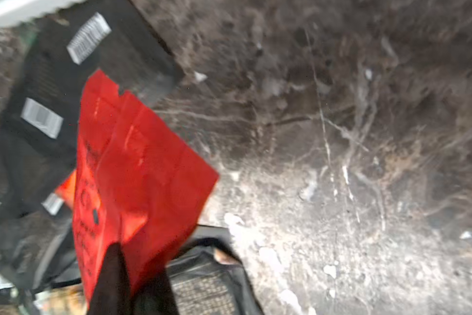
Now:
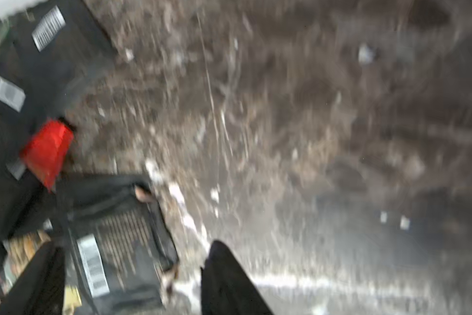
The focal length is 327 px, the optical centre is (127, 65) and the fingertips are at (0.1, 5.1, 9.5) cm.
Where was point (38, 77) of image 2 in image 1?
[77, 98]
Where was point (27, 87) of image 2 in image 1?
[63, 109]
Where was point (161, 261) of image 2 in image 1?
out of view
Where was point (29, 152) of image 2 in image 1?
[68, 189]
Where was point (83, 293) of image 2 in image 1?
out of view
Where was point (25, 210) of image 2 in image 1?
[65, 253]
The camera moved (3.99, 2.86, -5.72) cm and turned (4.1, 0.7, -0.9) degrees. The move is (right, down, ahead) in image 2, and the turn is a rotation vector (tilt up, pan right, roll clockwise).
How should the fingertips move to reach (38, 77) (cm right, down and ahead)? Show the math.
In image 1: (77, 98)
Lens distortion: small
Without the rotation = (77, 98) rotated by (-4.1, -0.7, 0.9) degrees = (72, 121)
Shift in y = 121 - 77 = 44 px
Pixels from centre = 121 - 65 = 56 px
Depth = (focal length * move down - pixels from centre * move ahead) / shift = (327 * 2.86 - 56 * (-5.72)) / 44 = (935.22 - (-320.32)) / 44 = 1255.54 / 44 = 28.5 cm
Right of the camera = (x - centre x) * depth / focal length = (38 - 127) * 28.5 / 327 = -7.8 cm
Down from the camera = (y - centre y) * depth / focal length = (77 - 65) * 28.5 / 327 = 1.0 cm
From the fingertips = (right, down, depth) - fingertips = (-7.8, 1.0, 28.5) - (0.1, 5.1, 9.5) = (-7.9, -4.1, 19.0) cm
Between the fingers? no
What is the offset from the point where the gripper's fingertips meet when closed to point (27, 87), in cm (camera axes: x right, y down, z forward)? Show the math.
In image 1: (63, 109)
Lens distortion: small
Without the rotation = (63, 109) rotated by (-4.1, -0.7, 0.9) degrees = (57, 132)
Shift in y = 132 - 87 = 45 px
Pixels from centre = 132 - 65 = 67 px
Depth = (focal length * move down - pixels from centre * move ahead) / shift = (327 * 2.86 - 67 * (-5.72)) / 45 = (935.22 - (-383.24)) / 45 = 1318.46 / 45 = 29.3 cm
Right of the camera ~ -9.0 cm
Down from the camera ~ 1.8 cm
From the fingertips = (right, down, depth) - fingertips = (-9.0, 1.8, 29.3) - (0.1, 5.1, 9.5) = (-9.1, -3.3, 19.8) cm
Between the fingers? no
